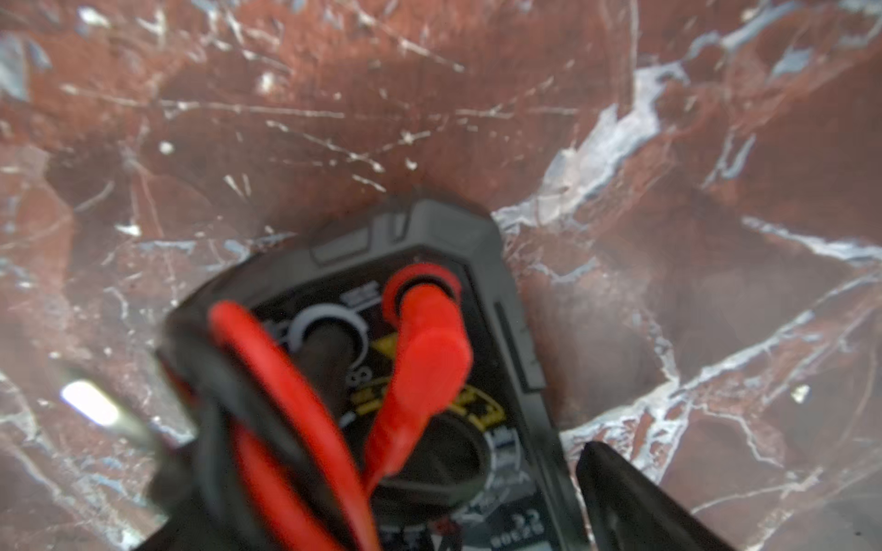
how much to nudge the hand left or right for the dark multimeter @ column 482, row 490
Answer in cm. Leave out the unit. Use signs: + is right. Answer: 1.1
